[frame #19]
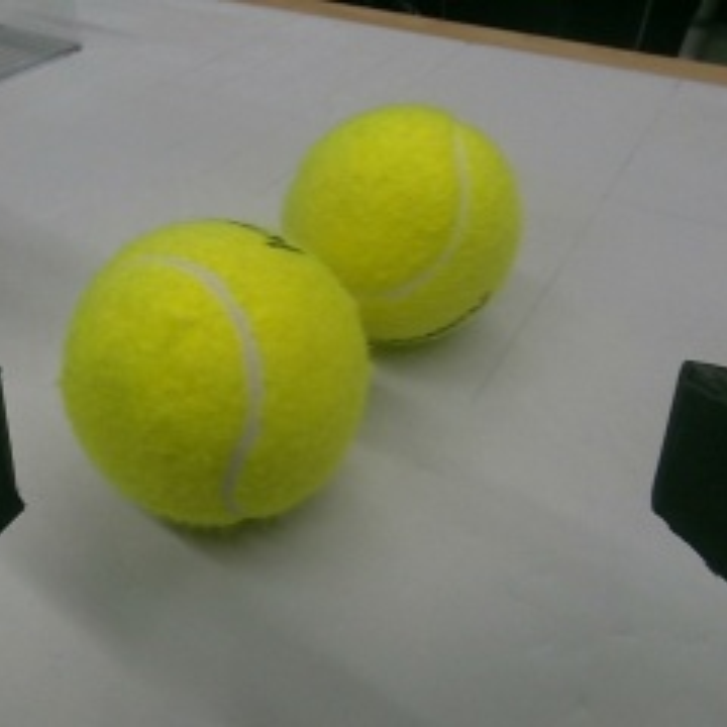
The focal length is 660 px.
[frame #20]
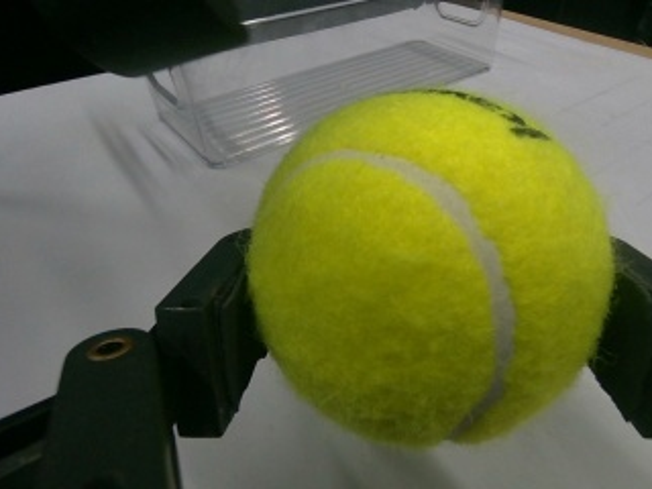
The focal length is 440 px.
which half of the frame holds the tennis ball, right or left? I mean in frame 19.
left
